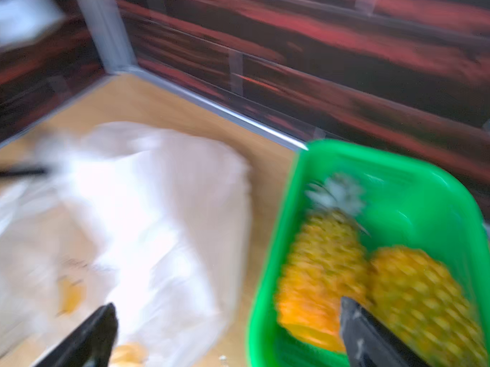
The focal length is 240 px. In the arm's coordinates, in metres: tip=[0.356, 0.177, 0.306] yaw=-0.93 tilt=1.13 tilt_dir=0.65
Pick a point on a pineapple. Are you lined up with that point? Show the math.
Pineapple: pixel (421, 307)
Where the gripper would land if lowered vertically: (227, 363)
Gap right in the picture: about 0.212 m
Gap up in the picture: about 0.043 m
Picture right, in the arm's axes = (cos(yaw), sin(yaw)) = (cos(-0.93), sin(-0.93)) = (0.598, -0.802)
Picture up, in the arm's axes = (-sin(yaw), cos(yaw)) = (0.802, 0.598)
Move = gap right * picture right + gap up * picture up = 0.212 * (0.598, -0.802) + 0.043 * (0.802, 0.598) = (0.161, -0.144) m
New position = tip + move = (0.356, 0.177) + (0.161, -0.144) = (0.517, 0.033) m
Distance to move = sqrt(0.161^2 + (-0.144)^2) = 0.216 m
Lined up (within 0.02 m)? 0.216 >= 0.02, so no
